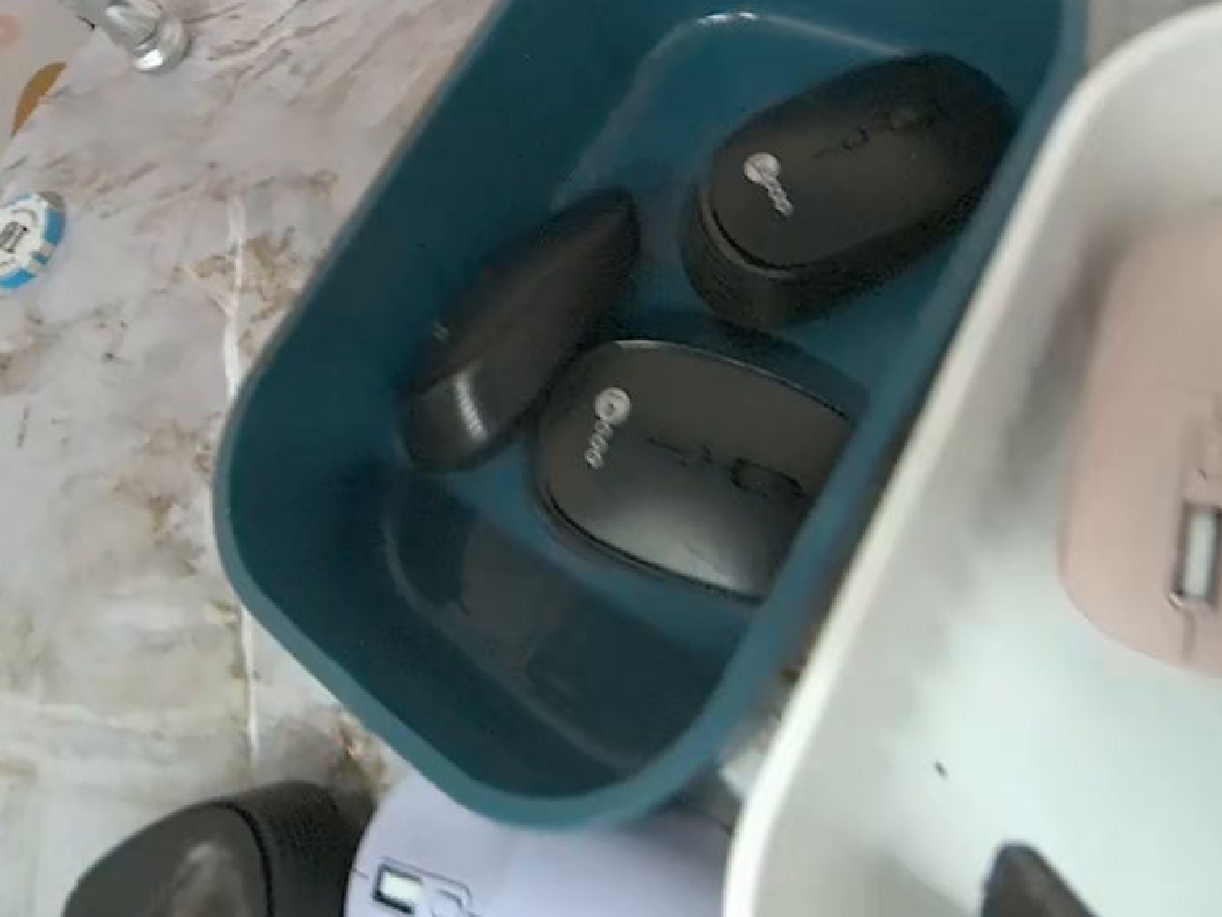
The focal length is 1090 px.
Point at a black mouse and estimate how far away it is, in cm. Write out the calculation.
Location: (849, 175)
Endpoints: (686, 268), (1005, 100)
Apparent size = √((1005 - 686)² + (268 - 100)²) = 361 px
True size ≈ 10.0 cm
Depth = focal length · true size / apparent size = 1090 · 10.0 / 361 = 30.2 cm
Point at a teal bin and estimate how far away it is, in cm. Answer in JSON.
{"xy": [558, 681], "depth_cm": 29.5}
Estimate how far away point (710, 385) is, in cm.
29.2
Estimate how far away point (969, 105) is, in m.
0.307
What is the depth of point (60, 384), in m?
0.425
